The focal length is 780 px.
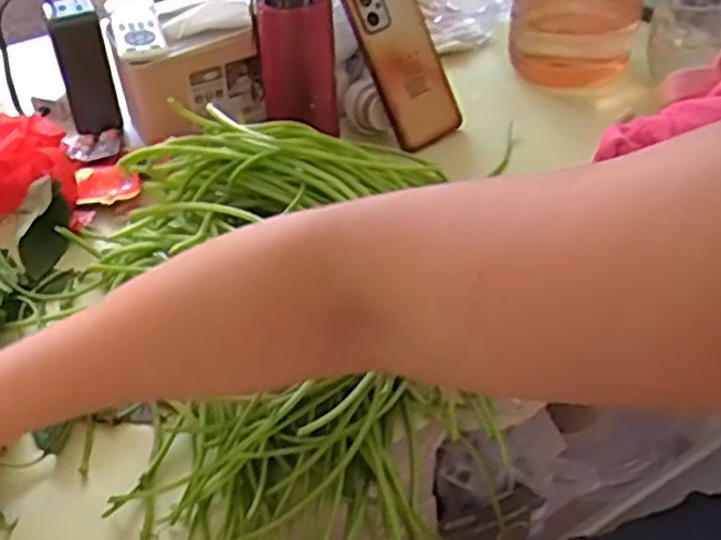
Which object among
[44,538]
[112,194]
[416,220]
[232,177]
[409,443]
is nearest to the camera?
[416,220]

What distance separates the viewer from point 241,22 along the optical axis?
28.23 inches

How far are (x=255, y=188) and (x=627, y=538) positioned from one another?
1.105 feet

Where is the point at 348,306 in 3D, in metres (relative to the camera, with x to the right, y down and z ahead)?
(-0.006, 0.017, 0.363)

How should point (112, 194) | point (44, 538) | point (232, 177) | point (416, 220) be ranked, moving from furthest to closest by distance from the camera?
point (112, 194)
point (232, 177)
point (44, 538)
point (416, 220)

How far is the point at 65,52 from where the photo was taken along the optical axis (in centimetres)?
74.2

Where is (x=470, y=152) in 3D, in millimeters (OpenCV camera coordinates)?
(105, -114, 771)

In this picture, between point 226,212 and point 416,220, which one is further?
point 226,212

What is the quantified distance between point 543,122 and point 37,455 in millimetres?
545

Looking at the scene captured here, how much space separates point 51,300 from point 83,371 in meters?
0.21

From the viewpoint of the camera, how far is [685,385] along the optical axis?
28.1cm

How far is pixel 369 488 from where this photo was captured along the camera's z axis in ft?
1.62

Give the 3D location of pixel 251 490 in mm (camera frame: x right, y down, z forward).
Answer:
(-65, 130, 459)

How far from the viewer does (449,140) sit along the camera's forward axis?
771mm

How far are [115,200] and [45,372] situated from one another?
30.9 cm

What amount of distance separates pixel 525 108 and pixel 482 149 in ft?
0.29

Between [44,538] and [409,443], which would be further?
[409,443]

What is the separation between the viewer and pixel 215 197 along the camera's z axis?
1.877ft

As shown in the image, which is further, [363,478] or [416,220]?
[363,478]

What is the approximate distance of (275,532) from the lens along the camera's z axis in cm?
45.0

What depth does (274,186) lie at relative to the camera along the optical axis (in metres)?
0.57

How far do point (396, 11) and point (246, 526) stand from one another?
48.3cm

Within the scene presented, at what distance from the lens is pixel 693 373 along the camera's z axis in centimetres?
27.2
